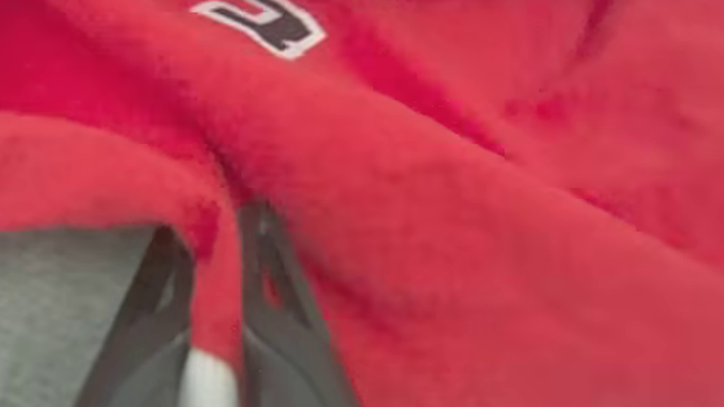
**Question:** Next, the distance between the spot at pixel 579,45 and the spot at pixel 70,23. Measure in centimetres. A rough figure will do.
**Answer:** About 10cm.

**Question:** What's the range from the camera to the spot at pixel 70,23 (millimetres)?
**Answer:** The spot at pixel 70,23 sits about 106mm away.

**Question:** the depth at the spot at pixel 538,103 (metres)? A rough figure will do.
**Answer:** 0.13m from the camera.

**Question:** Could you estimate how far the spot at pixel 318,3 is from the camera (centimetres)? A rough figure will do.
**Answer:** The camera is 13cm from the spot at pixel 318,3.

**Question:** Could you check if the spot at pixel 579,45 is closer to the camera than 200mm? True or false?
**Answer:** True.

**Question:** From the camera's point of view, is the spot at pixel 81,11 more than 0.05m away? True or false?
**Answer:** True.

